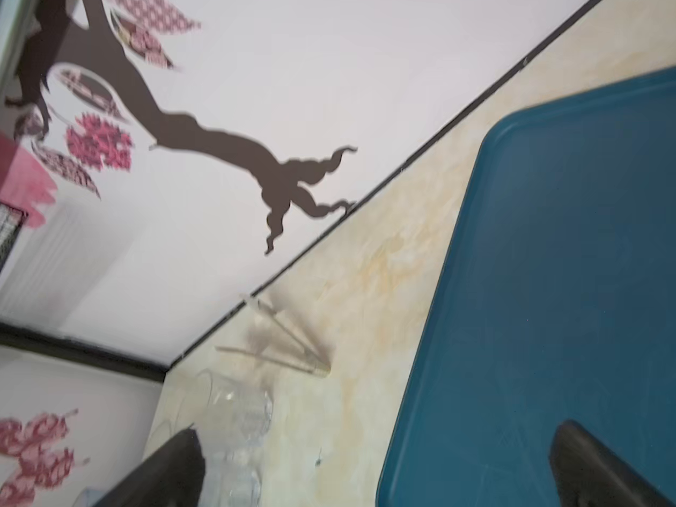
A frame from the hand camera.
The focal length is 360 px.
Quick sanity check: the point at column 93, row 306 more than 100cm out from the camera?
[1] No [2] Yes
[1]
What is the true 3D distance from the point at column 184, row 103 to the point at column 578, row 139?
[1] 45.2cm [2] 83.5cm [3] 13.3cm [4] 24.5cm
[1]
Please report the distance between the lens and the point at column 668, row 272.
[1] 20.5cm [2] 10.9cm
[1]
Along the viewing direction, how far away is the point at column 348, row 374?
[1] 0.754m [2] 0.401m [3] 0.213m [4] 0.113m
[2]
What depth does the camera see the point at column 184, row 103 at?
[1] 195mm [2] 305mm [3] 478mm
[3]
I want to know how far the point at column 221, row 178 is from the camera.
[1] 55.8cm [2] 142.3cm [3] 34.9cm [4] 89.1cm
[1]
